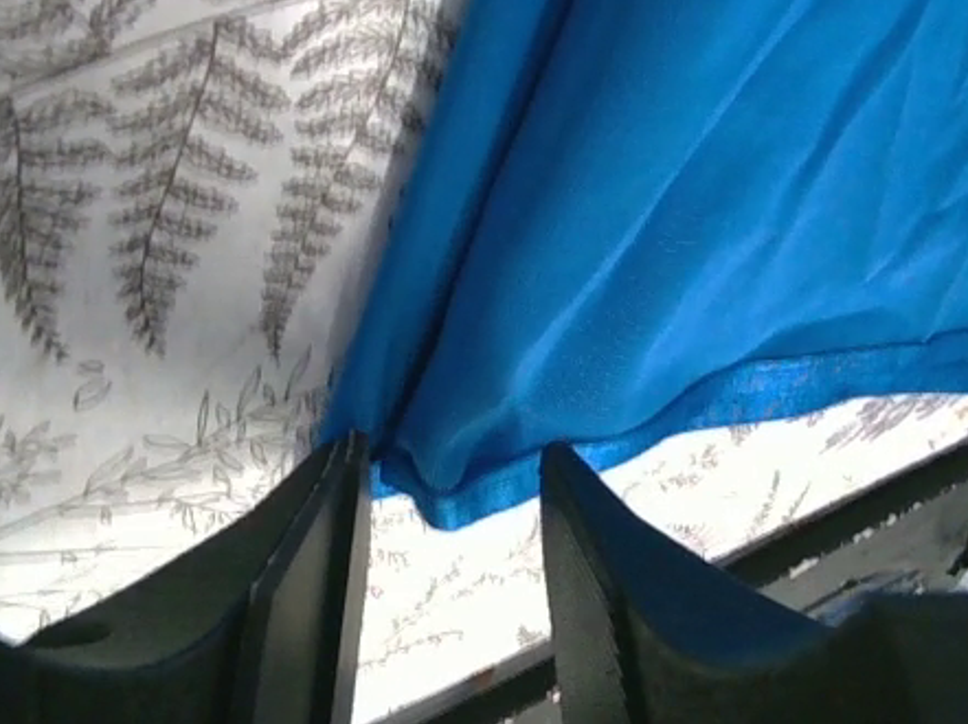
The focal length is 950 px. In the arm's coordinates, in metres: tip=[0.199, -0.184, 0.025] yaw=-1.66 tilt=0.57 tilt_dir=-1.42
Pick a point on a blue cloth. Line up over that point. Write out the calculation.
Blue cloth: pixel (861, 25)
Spot straight below the gripper: (426, 422)
Error right in the picture ~ 0.089 m
Error up in the picture ~ 0.045 m
Picture right, in the arm's axes = (cos(yaw), sin(yaw)) = (cos(-1.66), sin(-1.66)) = (-0.089, -0.996)
Picture up, in the arm's axes = (-sin(yaw), cos(yaw)) = (0.996, -0.089)
Move = error right * picture right + error up * picture up = 0.089 * (-0.089, -0.996) + 0.045 * (0.996, -0.089) = (0.037, -0.093) m
Goal = tip + move = (0.199, -0.184) + (0.037, -0.093) = (0.236, -0.277) m
Length of the move = sqrt(0.037**2 + (-0.093)**2) = 0.100 m
Lined up before the move (within 0.02 m)? 0.100 >= 0.02, so no
